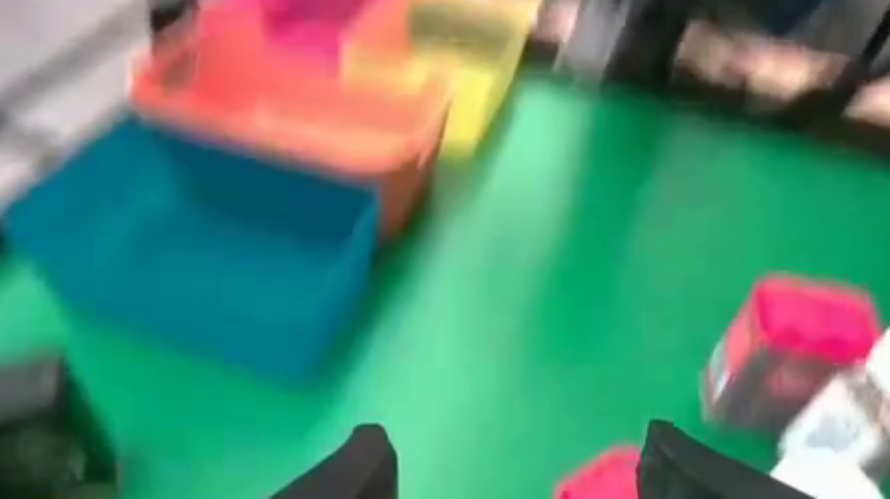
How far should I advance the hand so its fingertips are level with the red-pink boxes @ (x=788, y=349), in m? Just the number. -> 0.217
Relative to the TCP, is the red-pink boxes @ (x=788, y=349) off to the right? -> yes
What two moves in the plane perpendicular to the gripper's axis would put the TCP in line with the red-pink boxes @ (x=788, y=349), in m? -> right: 0.161 / down: 0.061
